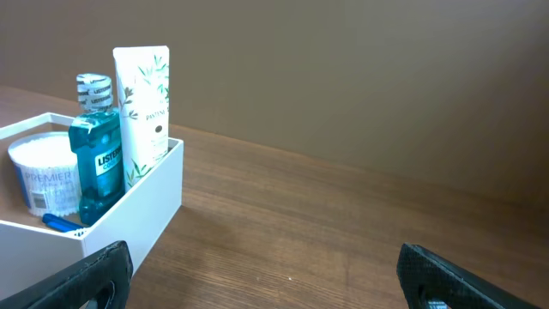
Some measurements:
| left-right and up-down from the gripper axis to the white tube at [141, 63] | 5.1 inches to the left and 1.5 inches up |
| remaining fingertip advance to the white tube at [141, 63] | 8.4 inches |
